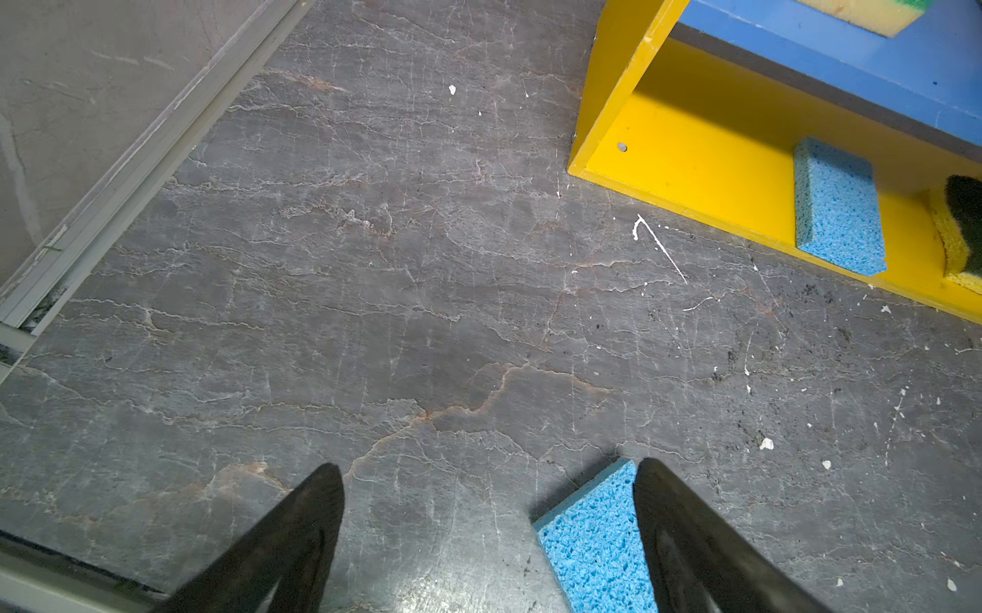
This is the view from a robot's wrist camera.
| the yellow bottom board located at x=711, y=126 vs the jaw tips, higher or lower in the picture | higher |
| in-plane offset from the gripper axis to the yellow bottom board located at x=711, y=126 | right 22 cm; up 7 cm |
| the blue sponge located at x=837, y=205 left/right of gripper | right |
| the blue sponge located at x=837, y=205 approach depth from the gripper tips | 25 cm |
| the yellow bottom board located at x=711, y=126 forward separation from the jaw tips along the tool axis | 31 cm |
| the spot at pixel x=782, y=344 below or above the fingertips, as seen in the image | above |
